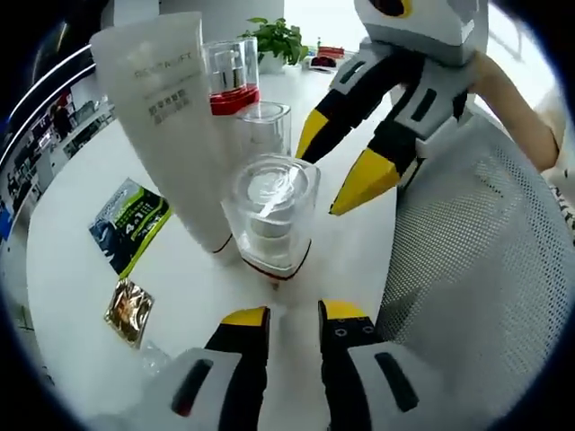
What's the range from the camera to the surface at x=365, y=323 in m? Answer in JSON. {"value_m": 0.073}
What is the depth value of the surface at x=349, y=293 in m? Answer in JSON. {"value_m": 0.151}
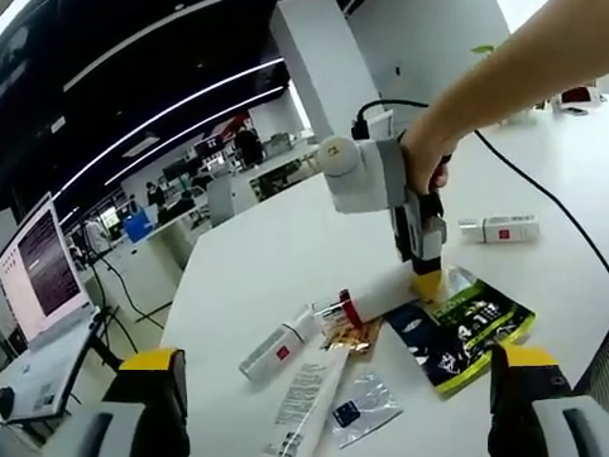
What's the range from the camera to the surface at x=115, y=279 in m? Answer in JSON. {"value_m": 2.254}
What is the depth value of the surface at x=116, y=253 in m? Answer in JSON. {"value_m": 2.351}
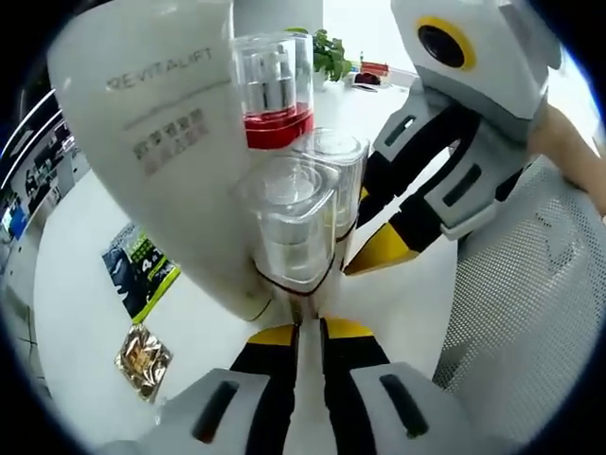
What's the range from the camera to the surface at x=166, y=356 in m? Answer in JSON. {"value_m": 0.110}
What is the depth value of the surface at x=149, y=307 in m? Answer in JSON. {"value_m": 0.138}
